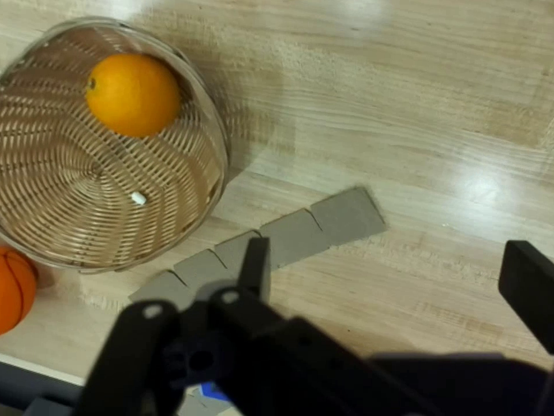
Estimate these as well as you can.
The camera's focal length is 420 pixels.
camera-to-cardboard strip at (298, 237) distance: 36.0 cm
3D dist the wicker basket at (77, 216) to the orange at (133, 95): 16.1 cm
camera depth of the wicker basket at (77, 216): 38.1 cm
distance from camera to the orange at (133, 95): 26.8 cm
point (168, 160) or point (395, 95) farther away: Point (168, 160)
